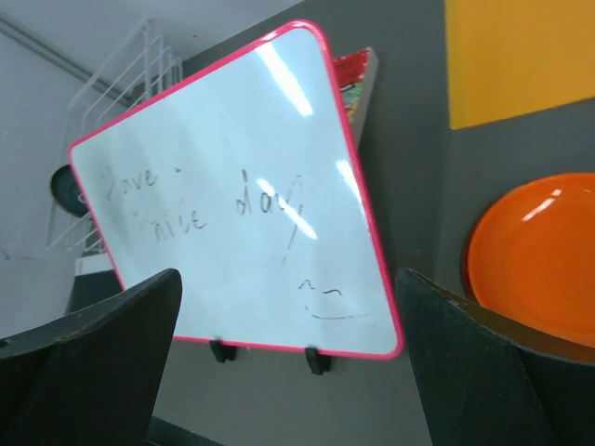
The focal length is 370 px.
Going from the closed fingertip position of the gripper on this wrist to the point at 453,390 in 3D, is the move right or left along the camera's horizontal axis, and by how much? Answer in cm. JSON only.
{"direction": "right", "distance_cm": 4.6}

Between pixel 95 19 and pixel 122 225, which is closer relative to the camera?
pixel 122 225

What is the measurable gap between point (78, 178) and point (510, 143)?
1.772 ft

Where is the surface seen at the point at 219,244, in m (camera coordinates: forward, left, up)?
(0.396, 0.084, -0.020)

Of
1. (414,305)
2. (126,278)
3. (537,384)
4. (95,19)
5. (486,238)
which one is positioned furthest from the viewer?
(95,19)

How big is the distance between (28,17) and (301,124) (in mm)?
814

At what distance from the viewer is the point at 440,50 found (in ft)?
1.428

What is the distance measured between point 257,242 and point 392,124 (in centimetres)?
22.3

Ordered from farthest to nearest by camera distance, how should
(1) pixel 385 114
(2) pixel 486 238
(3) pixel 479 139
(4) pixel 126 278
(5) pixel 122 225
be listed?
(4) pixel 126 278 > (5) pixel 122 225 > (1) pixel 385 114 > (3) pixel 479 139 > (2) pixel 486 238

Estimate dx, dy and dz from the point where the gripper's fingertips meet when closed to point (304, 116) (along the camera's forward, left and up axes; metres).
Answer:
(0.143, -0.009, 0.108)

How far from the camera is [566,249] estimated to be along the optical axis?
11.72 inches

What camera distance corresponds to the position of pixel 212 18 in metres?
0.694

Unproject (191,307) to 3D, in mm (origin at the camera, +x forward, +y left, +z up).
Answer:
(464, 136, -103)

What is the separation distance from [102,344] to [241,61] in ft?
0.902

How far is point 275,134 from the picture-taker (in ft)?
1.025

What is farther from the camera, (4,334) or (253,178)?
(4,334)

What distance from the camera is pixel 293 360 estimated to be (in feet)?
1.370

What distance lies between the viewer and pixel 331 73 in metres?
0.269

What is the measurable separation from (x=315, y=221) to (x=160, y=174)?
200 millimetres

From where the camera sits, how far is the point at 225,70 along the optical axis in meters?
0.317

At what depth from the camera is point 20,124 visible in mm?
796

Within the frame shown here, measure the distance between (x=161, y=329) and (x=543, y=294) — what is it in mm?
304

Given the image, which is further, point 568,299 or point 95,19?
point 95,19

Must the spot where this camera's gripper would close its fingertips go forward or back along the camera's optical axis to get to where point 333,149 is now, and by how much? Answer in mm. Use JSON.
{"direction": "forward", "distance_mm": 140}

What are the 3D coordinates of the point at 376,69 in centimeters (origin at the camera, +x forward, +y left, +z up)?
(48.1, -10.4, 20.8)

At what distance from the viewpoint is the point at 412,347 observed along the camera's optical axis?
130 millimetres

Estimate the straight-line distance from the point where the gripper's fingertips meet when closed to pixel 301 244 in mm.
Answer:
189
